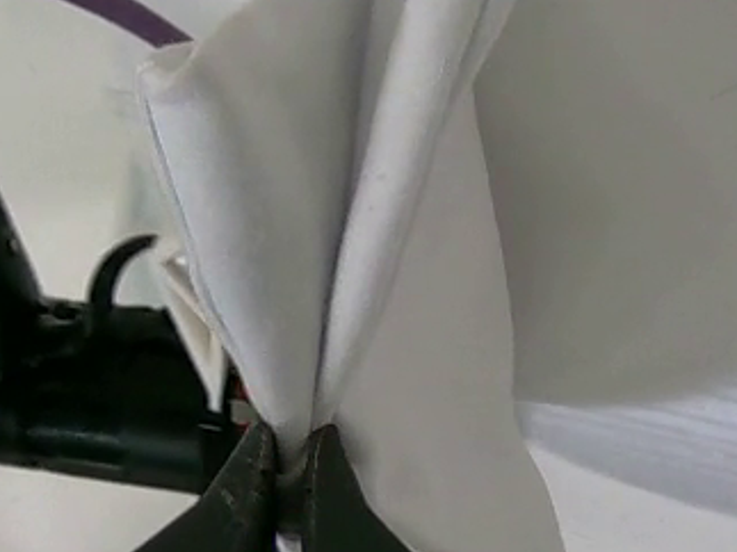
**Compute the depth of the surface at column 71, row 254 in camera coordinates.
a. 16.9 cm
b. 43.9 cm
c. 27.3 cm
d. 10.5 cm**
b.

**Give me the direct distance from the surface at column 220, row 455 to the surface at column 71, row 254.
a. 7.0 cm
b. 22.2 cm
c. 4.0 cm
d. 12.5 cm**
b.

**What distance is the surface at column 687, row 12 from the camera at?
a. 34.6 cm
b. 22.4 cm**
b.

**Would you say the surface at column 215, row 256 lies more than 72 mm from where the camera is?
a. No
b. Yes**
b.

